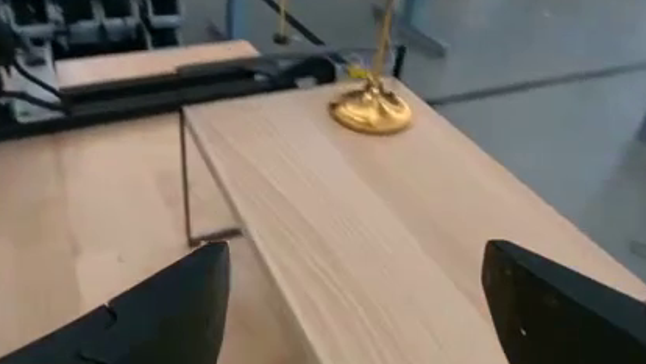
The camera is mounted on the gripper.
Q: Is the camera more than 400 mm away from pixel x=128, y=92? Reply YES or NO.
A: YES
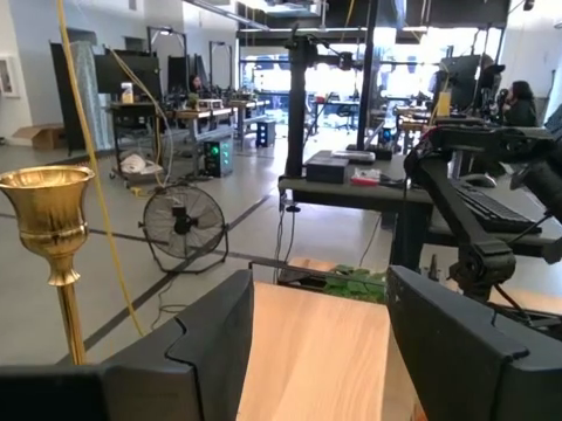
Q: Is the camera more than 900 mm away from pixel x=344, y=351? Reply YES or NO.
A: NO
